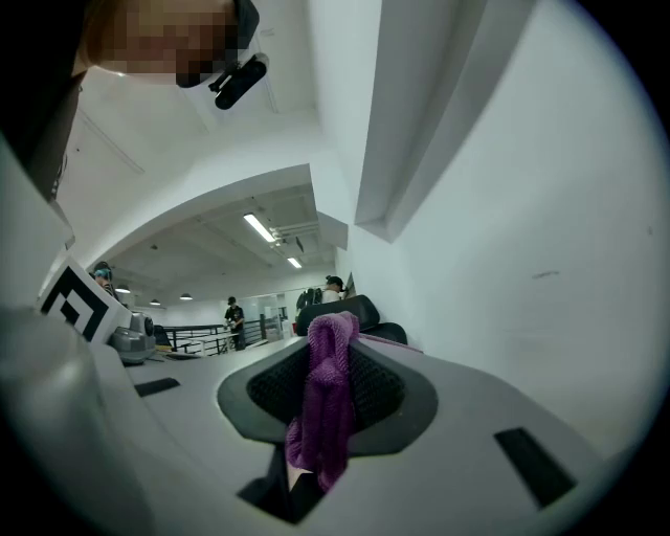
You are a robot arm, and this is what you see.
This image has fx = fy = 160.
| cloth (x, y) | (x=327, y=403) |
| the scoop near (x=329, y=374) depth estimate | can't see any scoop |
| distance from camera to the point at (x=481, y=254) | 27 cm |
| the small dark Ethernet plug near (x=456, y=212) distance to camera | not in the image |
